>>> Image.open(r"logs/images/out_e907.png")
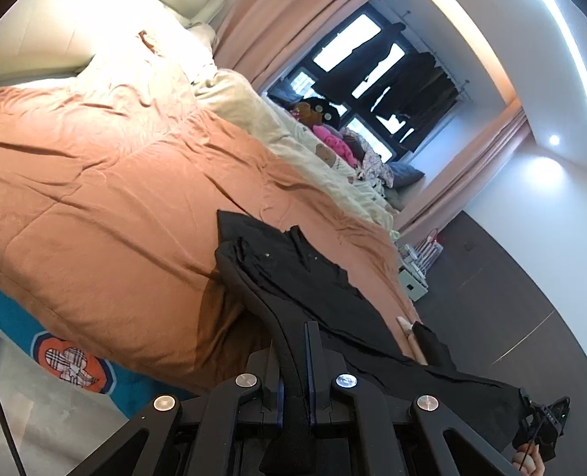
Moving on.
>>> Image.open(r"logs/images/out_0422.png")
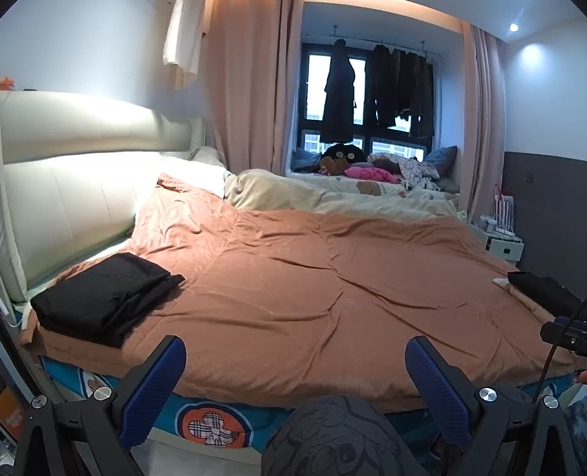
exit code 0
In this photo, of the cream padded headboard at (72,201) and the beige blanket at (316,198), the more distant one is the beige blanket.
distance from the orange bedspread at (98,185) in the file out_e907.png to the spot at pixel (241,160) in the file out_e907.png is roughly 628 millimetres
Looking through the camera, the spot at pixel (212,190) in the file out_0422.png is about 1292 millimetres away.
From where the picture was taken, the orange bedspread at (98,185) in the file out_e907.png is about 353 millimetres away.
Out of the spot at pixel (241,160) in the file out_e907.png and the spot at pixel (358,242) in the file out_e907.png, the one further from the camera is the spot at pixel (358,242) in the file out_e907.png.
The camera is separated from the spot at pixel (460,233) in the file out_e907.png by 1944 millimetres.
